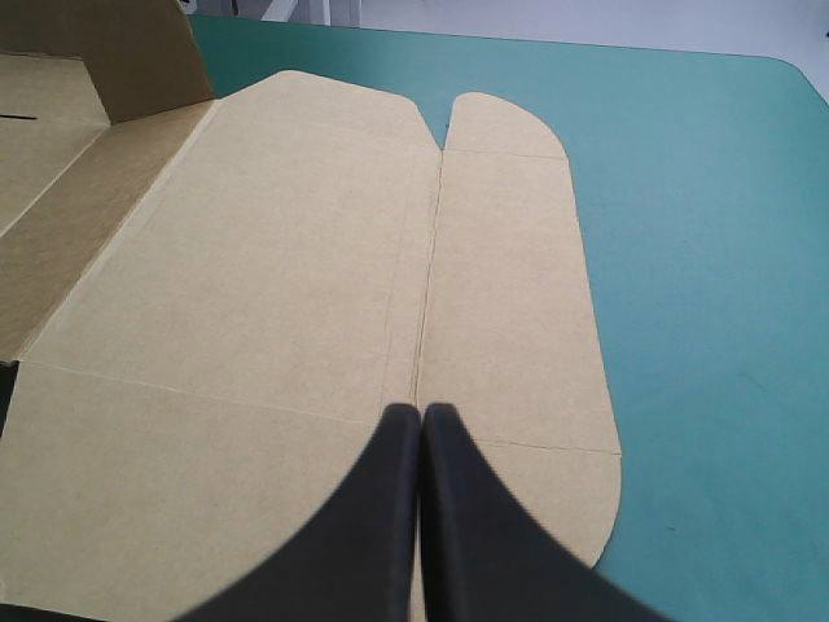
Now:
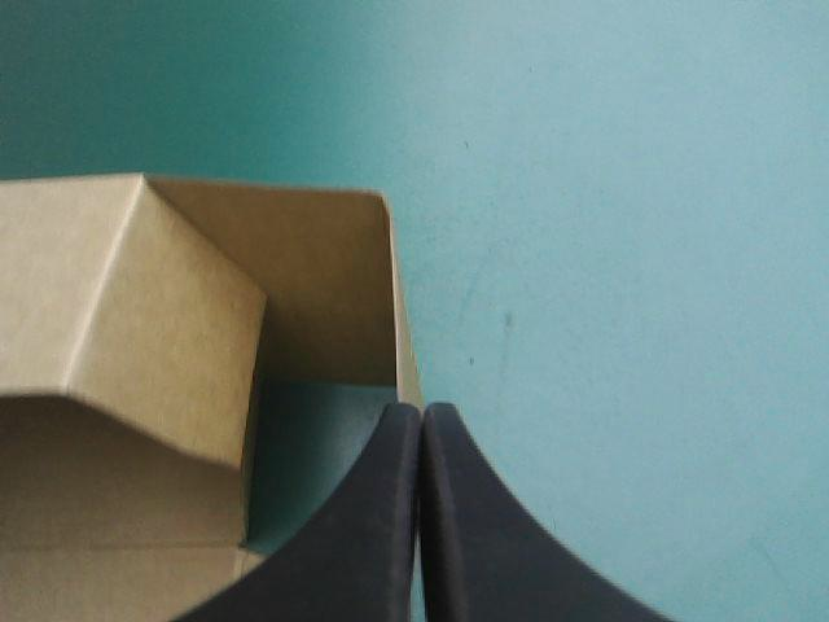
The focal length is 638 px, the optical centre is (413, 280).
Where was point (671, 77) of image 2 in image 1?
[617, 99]
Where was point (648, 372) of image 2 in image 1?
[618, 261]
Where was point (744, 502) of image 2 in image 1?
[725, 352]
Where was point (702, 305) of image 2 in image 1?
[663, 222]
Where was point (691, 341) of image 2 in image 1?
[655, 243]
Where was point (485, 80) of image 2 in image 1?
[460, 91]
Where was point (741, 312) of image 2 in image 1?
[699, 228]
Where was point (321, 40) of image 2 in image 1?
[320, 62]
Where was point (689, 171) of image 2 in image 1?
[639, 147]
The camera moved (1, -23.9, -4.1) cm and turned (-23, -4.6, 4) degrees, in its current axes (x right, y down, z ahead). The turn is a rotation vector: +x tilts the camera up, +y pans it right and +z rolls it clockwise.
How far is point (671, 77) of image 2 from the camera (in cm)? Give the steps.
Same point in image 1: (617, 99)
Lens distortion: small
With the camera's turn undone = (617, 99) rotated by (23, 4.6, -4) degrees = (707, -269)
Parallax in y = -269 − 77 = -346 px
Pixels from centre = -269 − 280 = -549 px
Depth = (focal length × move down − pixels from centre × move ahead) ÷ parallax = (638 × (-23.9) − (-549) × (-4.1)) ÷ (-346) = (-15248.2 − 2250.9) ÷ (-346) = -17499.1 ÷ (-346) = 50.6 cm
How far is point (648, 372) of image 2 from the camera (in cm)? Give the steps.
Same point in image 1: (618, 261)
Lens distortion: small
With the camera's turn undone = (618, 261) rotated by (23, 4.6, -4) degrees = (691, -38)
Parallax in y = -38 − 372 = -410 px
Pixels from centre = -38 − 280 = -318 px
Depth = (focal length × move down − pixels from centre × move ahead) ÷ parallax = (638 × (-23.9) − (-318) × (-4.1)) ÷ (-410) = (-15248.2 − 1303.8) ÷ (-410) = -16552 ÷ (-410) = 40.4 cm
